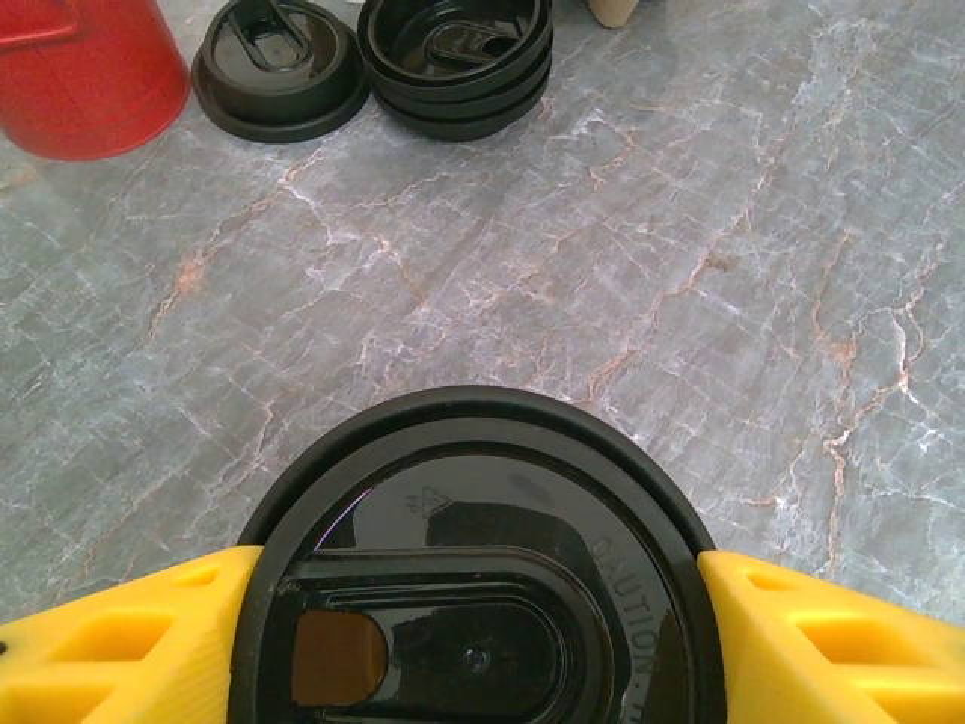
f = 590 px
Say someone nudges the red cup straight away from the middle of the picture. Would it slide left or right? -> left
Looking through the wrist camera, on which side of the gripper would you find the red cup: left or right? -> left
Using a depth slice that isolates whichever of the red cup and the round black lid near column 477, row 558 is nearer, would the slice exclude the round black lid? -> no
With a dark bar growing down from the image's top, would the round black lid stay uncovered longer than the red cup? -> yes
